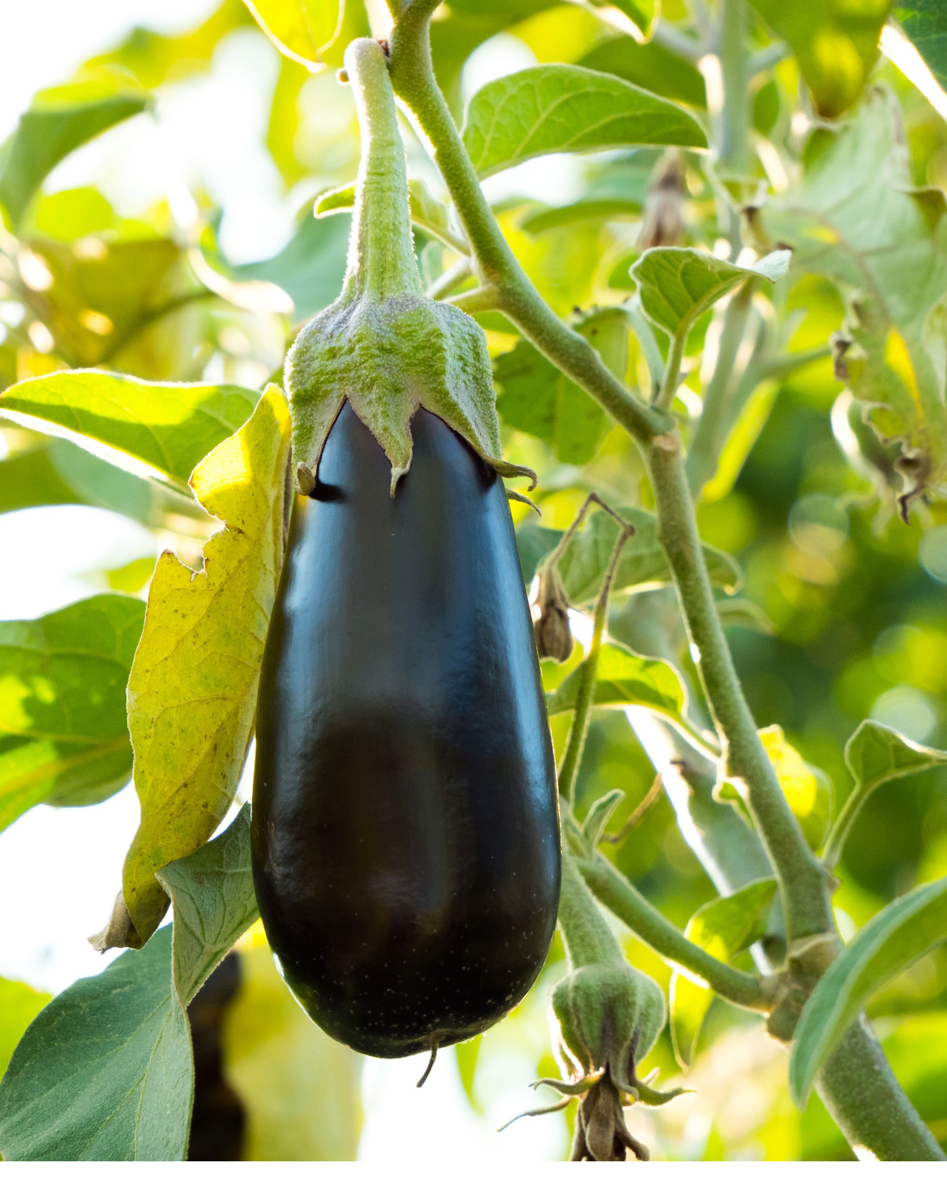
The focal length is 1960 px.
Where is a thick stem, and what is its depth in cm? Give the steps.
Position in the image: (734, 705)
Edges: (649, 449), (812, 932)
Apparent size = √((812 - 649)² + (932 - 449)²) = 510 px
Physical size ≈ 16.5 cm
Depth = focal length · physical size / apparent size = 1960 · 16.5 / 510 = 63.4 cm
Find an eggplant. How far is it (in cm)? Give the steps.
Position in the image: (404, 752)
Edges: (408, 1051), (413, 417)
Apparent size = √((413 - 408)² + (1051 - 417)²) = 634 px
Physical size ≈ 15.2 cm
Depth = focal length · physical size / apparent size = 1960 · 15.2 / 634 = 47.0 cm
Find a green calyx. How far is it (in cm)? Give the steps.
Position in the image: (386, 319)
Edges: (365, 38), (393, 492)
Apparent size = √((393 - 365)² + (492 - 38)²) = 455 px
Physical size ≈ 11.9 cm
Depth = focal length · physical size / apparent size = 1960 · 11.9 / 455 = 51.3 cm
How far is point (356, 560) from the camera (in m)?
0.47
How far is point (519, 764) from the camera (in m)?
0.47
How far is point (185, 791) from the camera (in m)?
0.52
